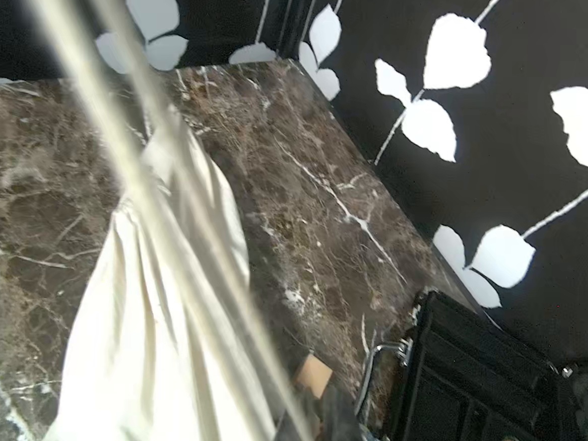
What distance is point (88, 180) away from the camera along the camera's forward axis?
1.368 feet

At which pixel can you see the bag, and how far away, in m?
(148, 344), 0.222 m

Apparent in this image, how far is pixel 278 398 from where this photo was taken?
32.5 cm

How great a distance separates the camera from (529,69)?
37.4 centimetres

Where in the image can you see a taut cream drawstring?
(124,142)

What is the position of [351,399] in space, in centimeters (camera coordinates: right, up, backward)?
(6.5, -18.3, -37.4)

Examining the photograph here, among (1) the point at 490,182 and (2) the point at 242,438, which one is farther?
(1) the point at 490,182

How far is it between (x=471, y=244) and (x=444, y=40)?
28.1 cm

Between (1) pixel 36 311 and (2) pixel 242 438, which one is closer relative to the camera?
(2) pixel 242 438

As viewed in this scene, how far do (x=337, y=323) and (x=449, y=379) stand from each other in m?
0.149

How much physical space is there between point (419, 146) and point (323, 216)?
0.639ft

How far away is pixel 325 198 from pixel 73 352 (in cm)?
36.4

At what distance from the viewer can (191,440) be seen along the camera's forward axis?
0.217 m

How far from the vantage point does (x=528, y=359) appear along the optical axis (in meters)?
0.439

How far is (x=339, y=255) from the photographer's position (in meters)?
0.467

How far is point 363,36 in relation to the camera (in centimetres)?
55.4

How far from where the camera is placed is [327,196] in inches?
20.28

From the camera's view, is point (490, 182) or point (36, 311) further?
point (490, 182)

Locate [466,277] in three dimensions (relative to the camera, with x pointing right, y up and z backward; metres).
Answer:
(0.280, -0.085, -0.530)
